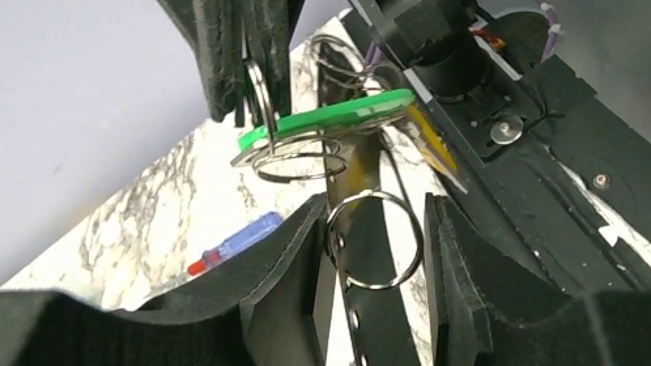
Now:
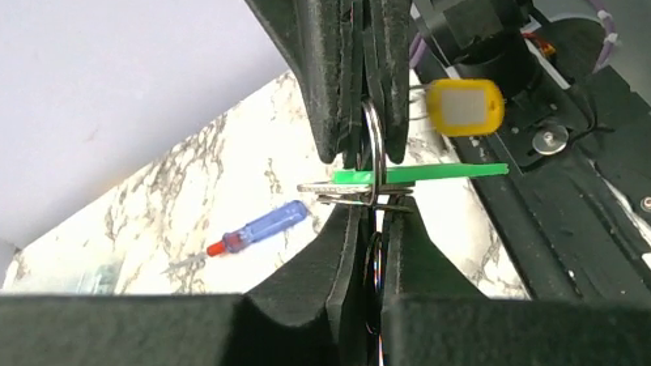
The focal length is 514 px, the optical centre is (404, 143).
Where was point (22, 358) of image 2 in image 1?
on the gripper
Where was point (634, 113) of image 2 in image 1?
[581, 97]
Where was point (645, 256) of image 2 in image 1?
[601, 230]
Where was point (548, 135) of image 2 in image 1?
[504, 125]
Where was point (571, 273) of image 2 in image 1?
[537, 253]
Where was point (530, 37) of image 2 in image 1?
[479, 33]
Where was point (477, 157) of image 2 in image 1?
[441, 152]
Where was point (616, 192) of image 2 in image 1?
[570, 173]
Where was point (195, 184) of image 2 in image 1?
[169, 207]
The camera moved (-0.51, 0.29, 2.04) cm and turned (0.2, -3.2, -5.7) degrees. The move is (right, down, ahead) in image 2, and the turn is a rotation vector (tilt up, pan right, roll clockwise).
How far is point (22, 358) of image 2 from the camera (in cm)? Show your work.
Same point in image 1: it moves with the camera, so can't triangulate
Depth by eye ≈ 3.2 cm
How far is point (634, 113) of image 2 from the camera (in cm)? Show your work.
Same point in image 1: (581, 97)
Lens distortion: small
Corrected for the turn = (581, 97) rotated by (-0.2, 3.2, 5.7) degrees = (617, 117)
Parallax in x = 617 - 634 = -17 px
Pixels from centre = 617 - 404 = 213 px
Depth = (focal length · move right - pixels from centre · move ahead) / parallax = (514 · (-0.51) - 213 · 2.04) / (-17) = (-262.14 - 434.52) / (-17) = -696.66 / (-17) = 41.0 cm
